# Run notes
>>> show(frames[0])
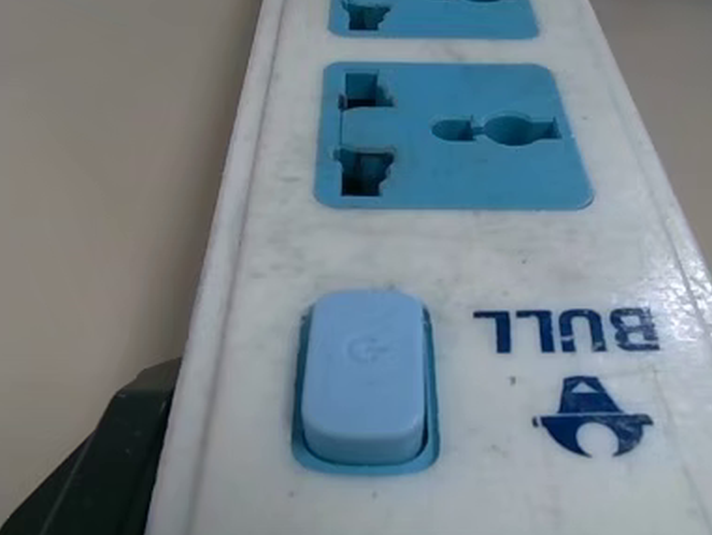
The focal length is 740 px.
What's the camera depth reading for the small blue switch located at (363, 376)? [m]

0.066

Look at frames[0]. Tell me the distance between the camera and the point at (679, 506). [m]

0.059

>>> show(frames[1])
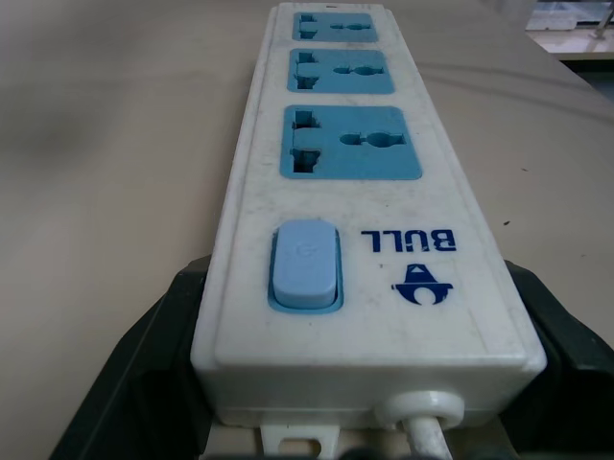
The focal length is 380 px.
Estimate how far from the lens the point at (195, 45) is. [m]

0.221

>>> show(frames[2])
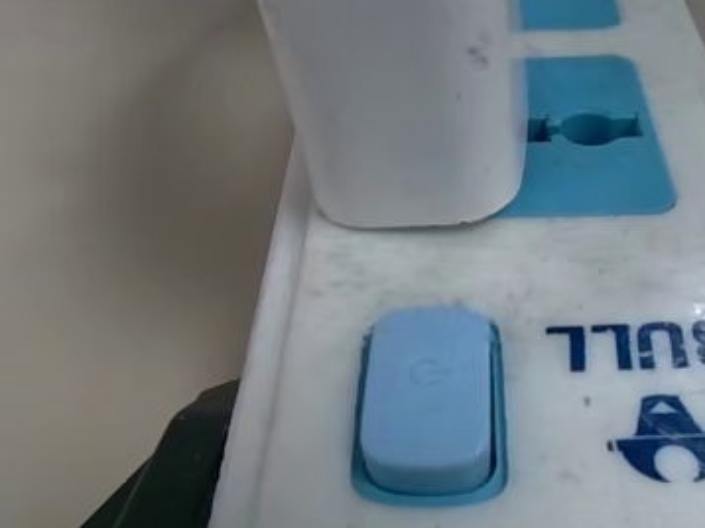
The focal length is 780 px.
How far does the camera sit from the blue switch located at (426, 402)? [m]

0.065

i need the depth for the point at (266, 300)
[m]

0.080

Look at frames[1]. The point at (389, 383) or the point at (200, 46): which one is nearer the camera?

point at (389, 383)

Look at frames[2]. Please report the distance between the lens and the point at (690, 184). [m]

0.083

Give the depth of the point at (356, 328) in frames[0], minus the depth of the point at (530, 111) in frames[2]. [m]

-0.024

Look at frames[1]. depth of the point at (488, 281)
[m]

0.067

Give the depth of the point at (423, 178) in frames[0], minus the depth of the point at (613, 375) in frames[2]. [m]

0.023

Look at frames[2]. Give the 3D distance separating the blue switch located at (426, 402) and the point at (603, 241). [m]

0.028

